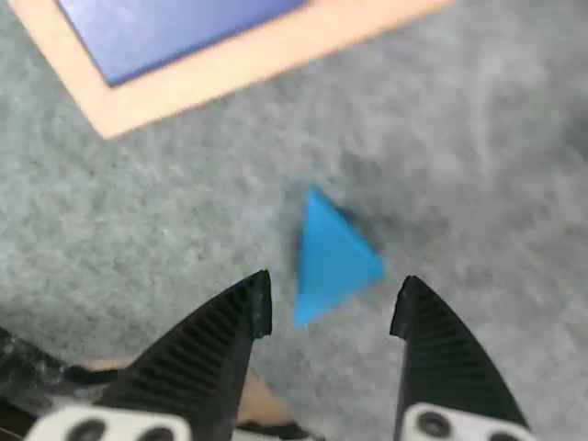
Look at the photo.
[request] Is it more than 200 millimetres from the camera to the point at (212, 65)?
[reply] No.
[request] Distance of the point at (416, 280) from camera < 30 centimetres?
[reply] Yes.
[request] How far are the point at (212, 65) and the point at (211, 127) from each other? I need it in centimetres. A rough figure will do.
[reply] Approximately 2 centimetres.
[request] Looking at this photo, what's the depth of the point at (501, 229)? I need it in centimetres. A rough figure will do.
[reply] It's about 12 centimetres away.
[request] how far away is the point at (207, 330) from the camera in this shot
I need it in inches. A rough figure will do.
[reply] It's about 4 inches away.
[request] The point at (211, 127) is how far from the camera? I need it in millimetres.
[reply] I'd say 108 millimetres.
